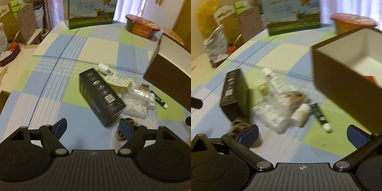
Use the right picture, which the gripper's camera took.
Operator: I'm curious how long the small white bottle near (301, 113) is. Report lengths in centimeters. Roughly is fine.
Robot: About 5 cm.
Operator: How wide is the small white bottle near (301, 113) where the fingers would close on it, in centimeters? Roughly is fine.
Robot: About 3 cm.
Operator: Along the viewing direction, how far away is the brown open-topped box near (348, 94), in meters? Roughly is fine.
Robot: About 0.25 m.
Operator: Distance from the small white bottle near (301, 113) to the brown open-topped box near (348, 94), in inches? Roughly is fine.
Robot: About 4 in.
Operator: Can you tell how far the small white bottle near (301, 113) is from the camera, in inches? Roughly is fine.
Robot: About 11 in.
